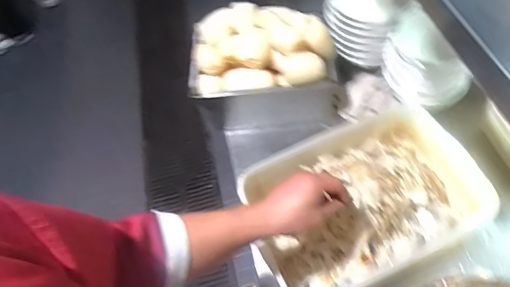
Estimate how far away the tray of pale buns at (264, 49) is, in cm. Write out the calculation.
Endpoints: (192, 59), (334, 42)
True size ≈ 30.3 cm
Size in the image = √((334 − 192)² + (59 − 42)²) = 143 px
Focal length ≈ 430 px
Depth = focal length × true size ÷ size in the image = 430 × 30.3 ÷ 143 = 91.1 cm
